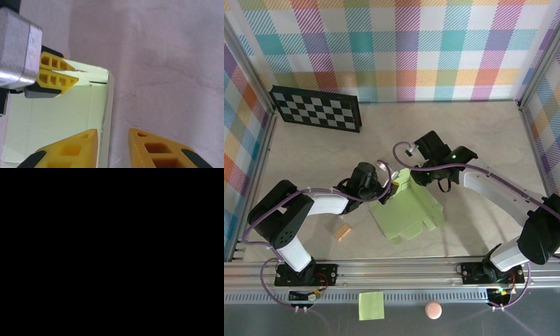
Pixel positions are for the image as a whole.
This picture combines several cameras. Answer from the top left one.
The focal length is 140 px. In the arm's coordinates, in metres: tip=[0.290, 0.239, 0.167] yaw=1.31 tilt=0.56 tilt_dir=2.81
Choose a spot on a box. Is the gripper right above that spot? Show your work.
Box: pixel (70, 112)
Where the gripper would land: (108, 113)
Offset right in the picture ≈ -0.069 m
Offset up in the picture ≈ 0.001 m
Picture right, in the arm's axes = (cos(yaw), sin(yaw)) = (cos(1.31), sin(1.31)) = (0.258, 0.966)
Picture up, in the arm's axes = (-sin(yaw), cos(yaw)) = (-0.966, 0.258)
Move = offset right × picture right + offset up × picture up = -0.069 × (0.258, 0.966) + 0.001 × (-0.966, 0.258) = (-0.019, -0.066) m
Target = tip + move = (0.290, 0.239) + (-0.019, -0.066) = (0.271, 0.173) m
Length of the move = √((-0.019)² + (-0.066)²) = 0.069 m
Lined up (within 0.02 m)? 0.069 ≥ 0.02, so no
